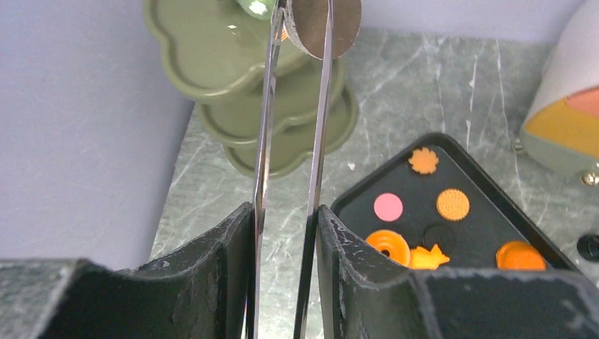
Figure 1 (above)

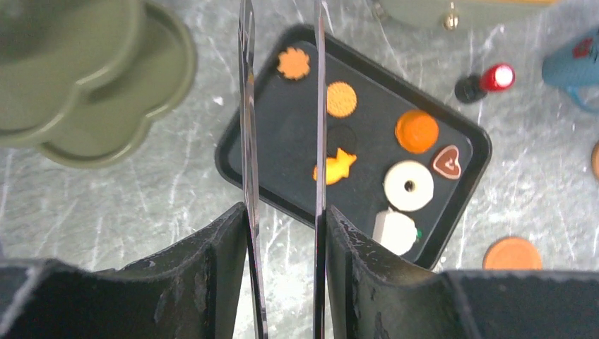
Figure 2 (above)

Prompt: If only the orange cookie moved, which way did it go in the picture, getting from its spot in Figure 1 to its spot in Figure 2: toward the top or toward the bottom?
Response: Toward the top

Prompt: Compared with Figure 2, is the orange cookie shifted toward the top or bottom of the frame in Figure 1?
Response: Bottom

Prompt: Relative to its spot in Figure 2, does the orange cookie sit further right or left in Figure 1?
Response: Right

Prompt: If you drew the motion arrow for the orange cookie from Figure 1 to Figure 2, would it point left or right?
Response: Left

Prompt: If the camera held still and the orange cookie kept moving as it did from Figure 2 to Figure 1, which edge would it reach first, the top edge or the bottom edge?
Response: The bottom edge

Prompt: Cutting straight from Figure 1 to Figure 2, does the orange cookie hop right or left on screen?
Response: Left

